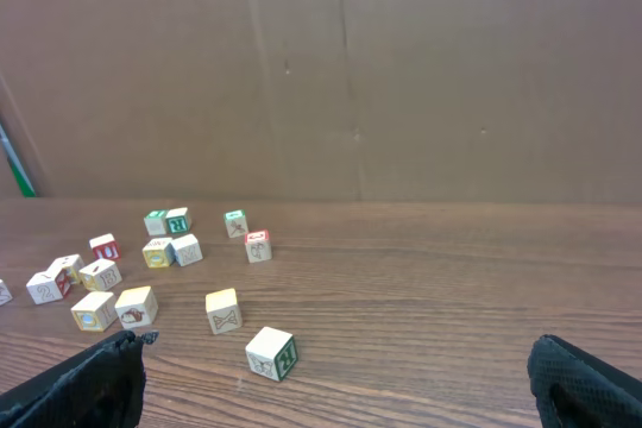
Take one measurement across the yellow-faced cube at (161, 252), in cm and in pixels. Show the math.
Physical span ≈ 3.8 cm
Endpoints: (143, 252), (172, 252)
Apparent span = 172 - 143 = 29 px
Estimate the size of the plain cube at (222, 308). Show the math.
Physical span ≈ 4.1 cm
Endpoints: (218, 291), (228, 330)
Apparent span = √((228 - 218)² + (330 - 291)²) = 40 px
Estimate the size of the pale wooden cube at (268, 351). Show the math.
Physical span ≈ 4.4 cm
Endpoints: (248, 344), (296, 362)
Apparent span = √((296 - 248)² + (362 - 344)²) = 51 px
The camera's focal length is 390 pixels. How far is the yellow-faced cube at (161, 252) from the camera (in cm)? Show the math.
Distance from the camera = focal length · physical span / apparent span = 390 · 3.8 / 29 = 51.1 cm
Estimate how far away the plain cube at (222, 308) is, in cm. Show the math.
Distance from the camera = focal length · physical span / apparent span = 390 · 4.1 / 40 = 40.0 cm
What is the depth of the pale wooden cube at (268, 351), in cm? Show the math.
Distance from the camera = focal length · physical span / apparent span = 390 · 4.4 / 51 = 33.6 cm
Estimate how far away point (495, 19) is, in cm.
49.2
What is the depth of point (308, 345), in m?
0.36
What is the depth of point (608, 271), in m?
0.41
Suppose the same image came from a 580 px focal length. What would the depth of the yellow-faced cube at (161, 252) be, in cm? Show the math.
Distance from the camera = focal length · physical span / apparent span = 580 · 3.8 / 29 = 76.0 cm
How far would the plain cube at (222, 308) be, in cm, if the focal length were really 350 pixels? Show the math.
Distance from the camera = focal length · physical span / apparent span = 350 · 4.1 / 40 = 35.9 cm
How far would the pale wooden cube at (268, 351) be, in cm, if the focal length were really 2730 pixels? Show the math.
Distance from the camera = focal length · physical span / apparent span = 2730 · 4.4 / 51 = 235.5 cm
